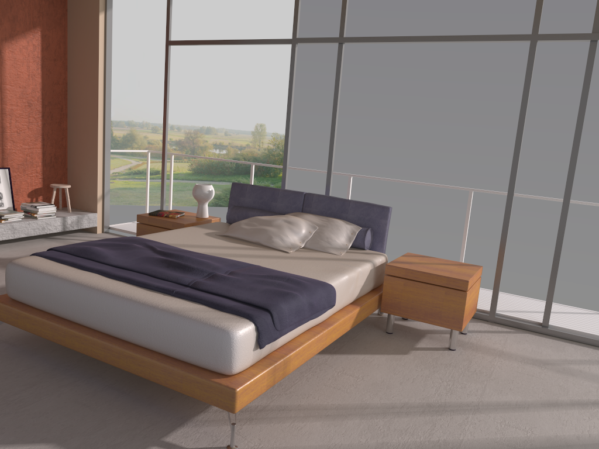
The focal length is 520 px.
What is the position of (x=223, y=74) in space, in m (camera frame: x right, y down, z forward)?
(-3.44, -6.81, 23.54)

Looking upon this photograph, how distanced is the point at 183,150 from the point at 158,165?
51.0 inches

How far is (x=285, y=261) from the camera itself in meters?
3.81

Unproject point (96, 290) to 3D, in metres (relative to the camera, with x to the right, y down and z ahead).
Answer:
(-1.14, 0.37, 2.91)

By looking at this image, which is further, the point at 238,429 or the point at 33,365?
the point at 33,365

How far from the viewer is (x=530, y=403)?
3164 millimetres

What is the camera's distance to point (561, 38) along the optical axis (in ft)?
13.3

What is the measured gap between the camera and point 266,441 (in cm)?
257

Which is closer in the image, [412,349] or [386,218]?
[412,349]

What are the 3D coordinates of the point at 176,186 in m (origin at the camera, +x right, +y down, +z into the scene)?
(-5.61, -1.73, 23.75)

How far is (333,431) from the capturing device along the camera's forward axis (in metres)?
2.69

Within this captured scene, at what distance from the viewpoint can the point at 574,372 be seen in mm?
3654

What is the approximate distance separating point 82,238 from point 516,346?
504cm

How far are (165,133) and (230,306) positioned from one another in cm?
397

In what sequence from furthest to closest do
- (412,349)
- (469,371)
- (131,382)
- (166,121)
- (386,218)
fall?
(166,121)
(386,218)
(412,349)
(469,371)
(131,382)

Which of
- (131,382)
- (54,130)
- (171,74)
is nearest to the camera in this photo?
(131,382)

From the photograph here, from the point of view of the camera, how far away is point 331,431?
2690mm

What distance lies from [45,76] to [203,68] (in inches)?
692

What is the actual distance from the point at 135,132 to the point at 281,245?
2020 cm

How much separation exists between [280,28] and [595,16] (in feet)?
71.2

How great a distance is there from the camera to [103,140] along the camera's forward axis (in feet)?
21.7

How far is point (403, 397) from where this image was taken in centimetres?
311

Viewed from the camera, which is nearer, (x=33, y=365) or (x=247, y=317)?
(x=247, y=317)
